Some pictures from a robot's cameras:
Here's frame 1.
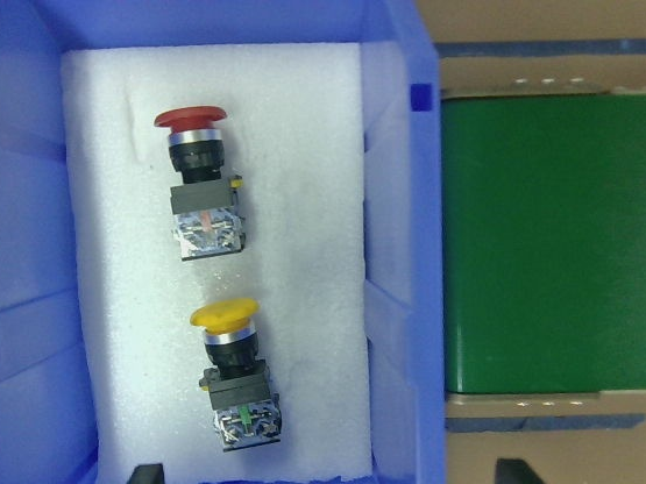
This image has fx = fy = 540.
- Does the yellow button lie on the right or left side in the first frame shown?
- Left
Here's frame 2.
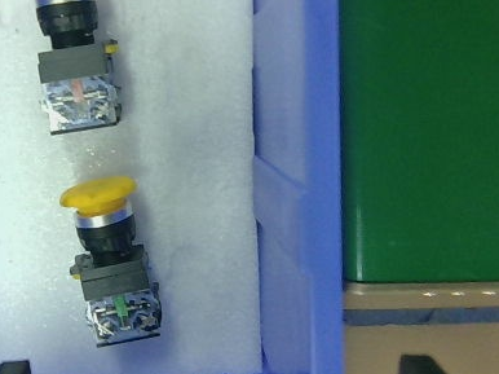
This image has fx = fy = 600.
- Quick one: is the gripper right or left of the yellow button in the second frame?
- Right
